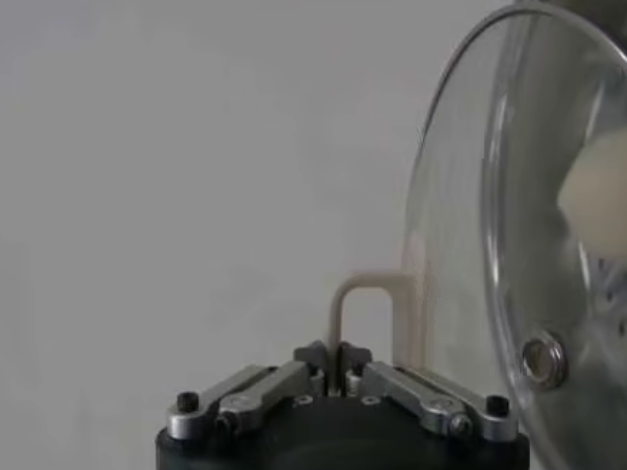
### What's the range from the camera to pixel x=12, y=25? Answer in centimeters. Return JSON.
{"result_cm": 52}

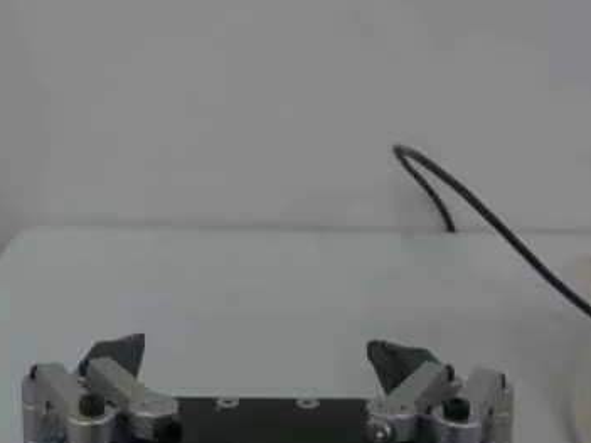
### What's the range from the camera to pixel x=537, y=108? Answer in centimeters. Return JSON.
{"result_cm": 57}

